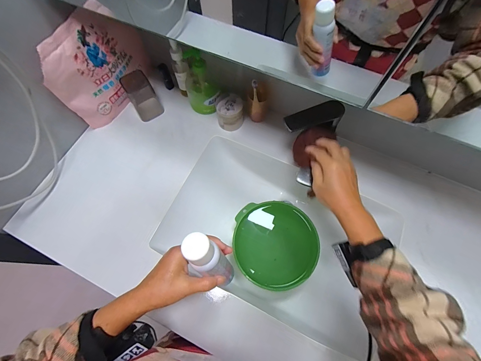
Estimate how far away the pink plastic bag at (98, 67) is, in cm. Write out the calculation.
Endpoints: (53, 32), (129, 102)
Physical size ≈ 23.2 cm
Size in pixels = √((129 - 53)² + (102 - 32)²) = 103 px
Focal length ≈ 240 px
Distance from the camera = focal length × physical size / size in pixels = 240 × 23.2 / 103 = 54.1 cm
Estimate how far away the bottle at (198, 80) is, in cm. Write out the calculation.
Endpoints: (189, 49), (210, 114)
Physical size ≈ 15.8 cm
Size in pixels = √((210 - 189)² + (114 - 49)²) = 68 px
Distance from the camera = focal length × physical size / size in pixels = 240 × 15.8 / 68 = 55.8 cm
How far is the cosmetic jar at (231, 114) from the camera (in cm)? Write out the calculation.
Endpoints: (229, 93), (229, 131)
Physical size ≈ 9.1 cm
Size in pixels = 131 - 93 = 38 px
Distance from the camera = focal length × physical size / size in pixels = 240 × 9.1 / 38 = 57.5 cm
